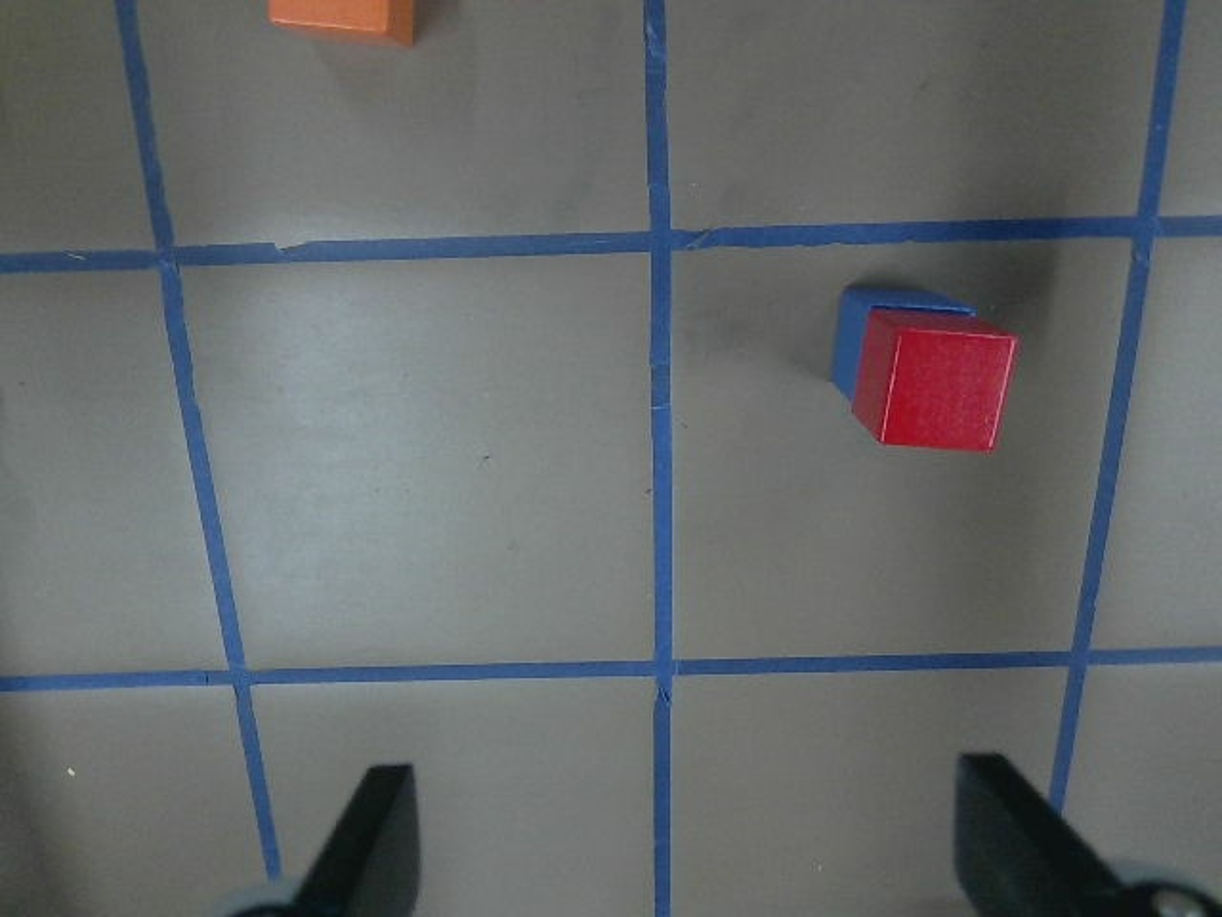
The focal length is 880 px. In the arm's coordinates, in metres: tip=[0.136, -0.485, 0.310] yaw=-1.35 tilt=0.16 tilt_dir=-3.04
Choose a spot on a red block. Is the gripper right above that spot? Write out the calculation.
Red block: pixel (936, 367)
Spot straight below the gripper: (650, 421)
Gap right in the picture ≈ 0.115 m
Gap up in the picture ≈ 0.041 m
Picture right, in the arm's axes = (cos(yaw), sin(yaw)) = (cos(-1.35), sin(-1.35)) = (0.219, -0.976)
Picture up, in the arm's axes = (-sin(yaw), cos(yaw)) = (0.976, 0.219)
Move = gap right × picture right + gap up × picture up = 0.115 × (0.219, -0.976) + 0.041 × (0.976, 0.219) = (0.065, -0.103) m
New position = tip + move = (0.136, -0.485) + (0.065, -0.103) = (0.201, -0.588) m
Length of the move = √(0.065² + (-0.103)²) = 0.122 m
Lined up (within 0.02 m)? 0.122 ≥ 0.02, so no
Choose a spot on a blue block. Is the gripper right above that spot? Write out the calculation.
Blue block: pixel (860, 300)
Spot straight below the gripper: (650, 421)
Gap right in the picture ≈ 0.098 m
Gap up in the picture ≈ 0.064 m
Picture right, in the arm's axes = (cos(yaw), sin(yaw)) = (cos(-1.35), sin(-1.35)) = (0.219, -0.976)
Picture up, in the arm's axes = (-sin(yaw), cos(yaw)) = (0.976, 0.219)
Move = gap right × picture right + gap up × picture up = 0.098 × (0.219, -0.976) + 0.064 × (0.976, 0.219) = (0.084, -0.082) m
New position = tip + move = (0.136, -0.485) + (0.084, -0.082) = (0.220, -0.567) m
Length of the move = √(0.084² + (-0.082)²) = 0.117 m
Lined up (within 0.02 m)? 0.117 ≥ 0.02, so no
